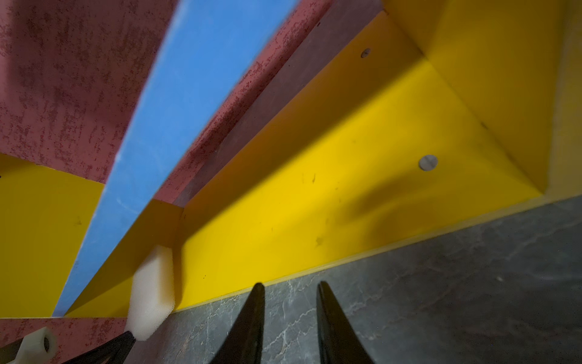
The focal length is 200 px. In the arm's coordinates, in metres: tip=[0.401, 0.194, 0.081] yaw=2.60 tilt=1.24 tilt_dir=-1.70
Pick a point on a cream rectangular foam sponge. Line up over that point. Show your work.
Cream rectangular foam sponge: pixel (152, 286)
Going straight down, the gripper lands at: (363, 300)
Gap right in the image ~ -0.304 m
Gap up in the image ~ 0.031 m
Image right, in the arm's axes = (cos(yaw), sin(yaw)) = (cos(2.60), sin(2.60)) = (-0.857, 0.516)
Image up, in the arm's axes = (-sin(yaw), cos(yaw)) = (-0.516, -0.857)
Move = gap right * image right + gap up * image up = -0.304 * (-0.857, 0.516) + 0.031 * (-0.516, -0.857) = (0.245, -0.183) m
New position = tip + move = (0.401, 0.194) + (0.245, -0.183) = (0.646, 0.011) m
Length of the move = sqrt(0.245**2 + (-0.183)**2) = 0.306 m
Already lined up (within 0.02 m)? 0.306 >= 0.02, so no
